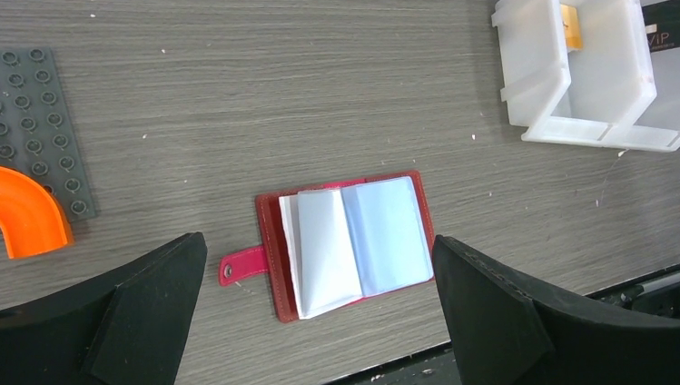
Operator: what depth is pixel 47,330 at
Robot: Roughly 6.2 cm from the viewpoint.
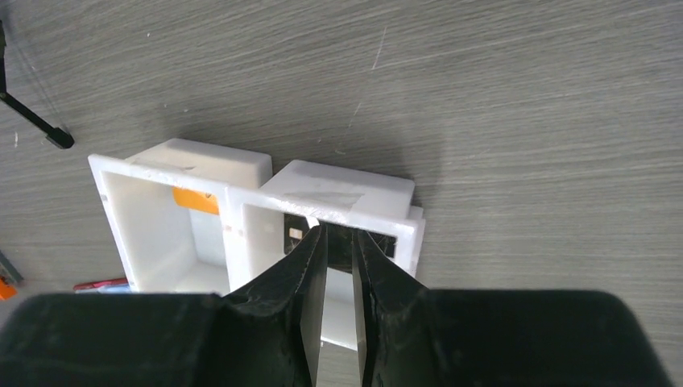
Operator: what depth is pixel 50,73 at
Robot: Roughly 33.4 cm from the viewpoint.
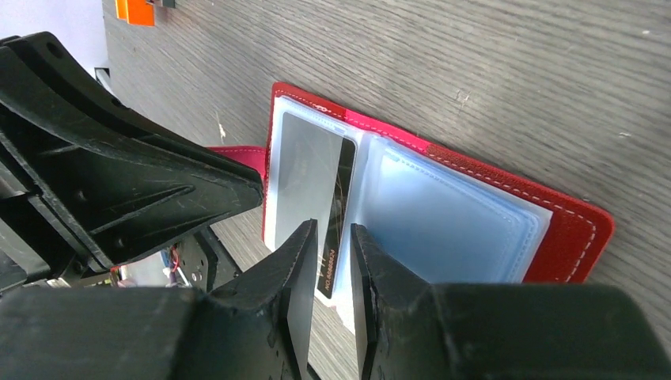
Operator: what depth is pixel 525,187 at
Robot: Roughly 10.3 cm from the viewpoint.
